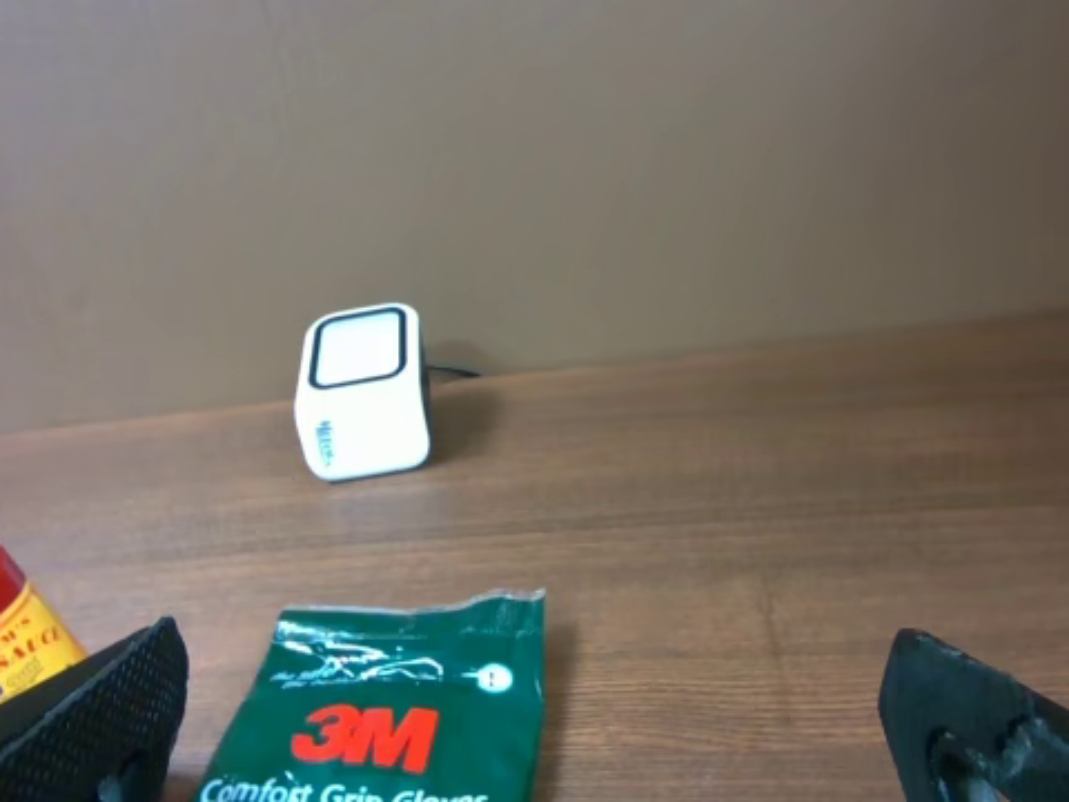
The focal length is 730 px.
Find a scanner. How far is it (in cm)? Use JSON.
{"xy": [364, 390], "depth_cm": 50.2}
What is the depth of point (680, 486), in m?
0.447
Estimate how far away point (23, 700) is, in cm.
7.0
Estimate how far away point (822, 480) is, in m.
0.431
